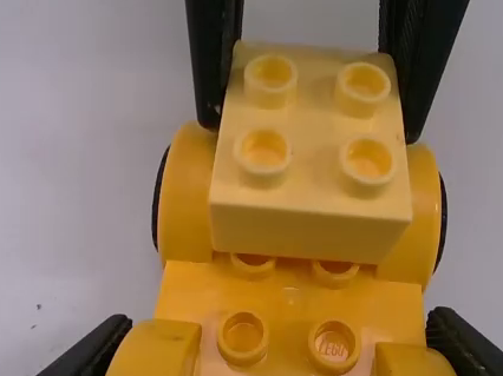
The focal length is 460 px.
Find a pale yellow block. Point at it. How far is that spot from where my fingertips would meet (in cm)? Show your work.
Where the fingertips would meet: at (278, 338), depth ≈ 9.5 cm
Pale yellow block: at (311, 229), depth ≈ 7.5 cm
Forward = object depth - fingertip depth = 7.5 - 9.5 = -2.0 cm
Right of the fingertips ≈ 0.5 cm
Down from the fingertips ≈ -2.5 cm
Straight-line distance = √(forward² + right² + down²) = √((-2.0)² + 0.5² + (-2.5)²) = 3.2 cm
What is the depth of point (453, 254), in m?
0.119
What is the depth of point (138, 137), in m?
0.136
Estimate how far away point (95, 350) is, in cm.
7.5
